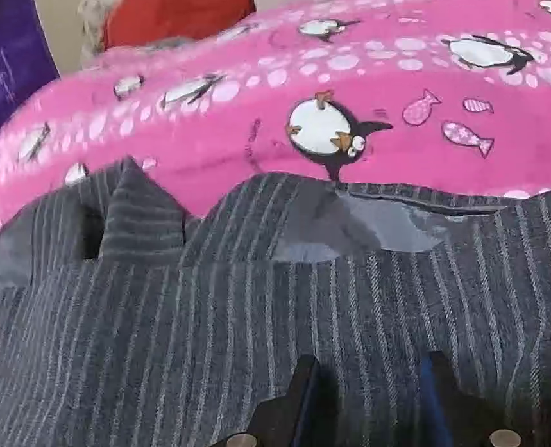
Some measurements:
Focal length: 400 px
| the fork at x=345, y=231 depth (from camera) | Fork not found |
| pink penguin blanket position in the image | x=489, y=103 |
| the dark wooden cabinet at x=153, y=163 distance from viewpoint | No dark wooden cabinet in view |
